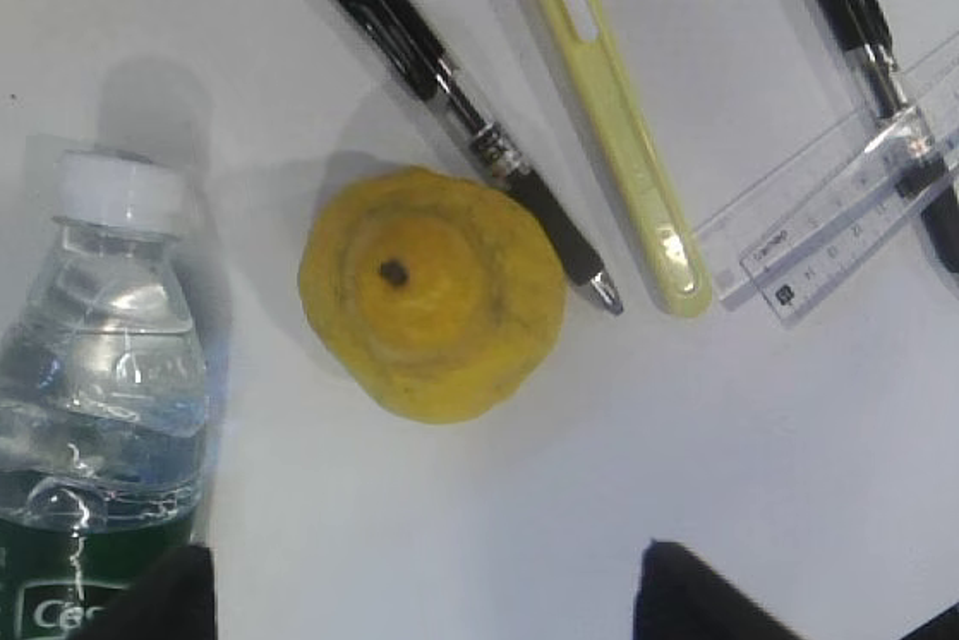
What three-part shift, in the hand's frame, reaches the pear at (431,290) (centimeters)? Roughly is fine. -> right 0 centimetres, then up 3 centimetres, then forward 8 centimetres
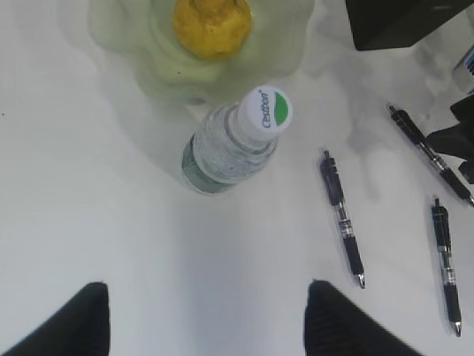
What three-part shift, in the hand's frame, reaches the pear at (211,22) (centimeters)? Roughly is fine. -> right 1 centimetre, then up 8 centimetres, then forward 32 centimetres
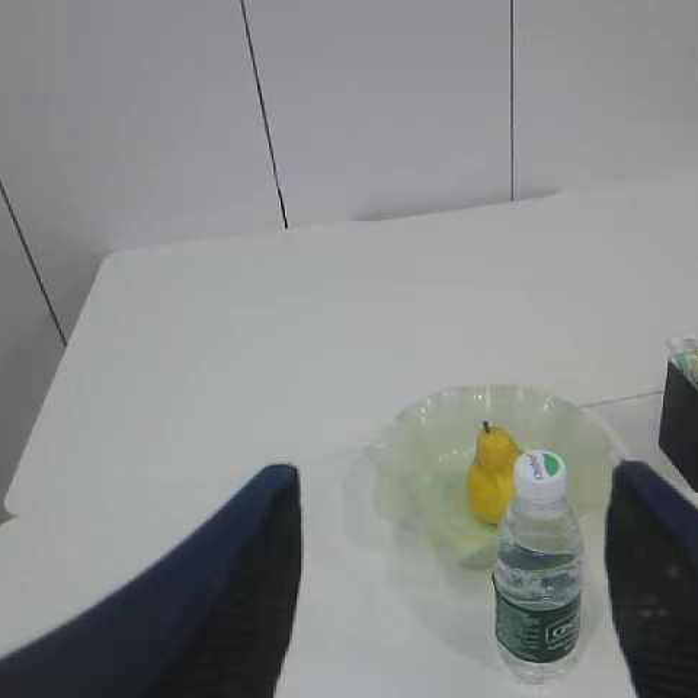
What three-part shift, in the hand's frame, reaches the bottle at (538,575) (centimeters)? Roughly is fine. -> right 6 centimetres, then down 24 centimetres, then forward 27 centimetres
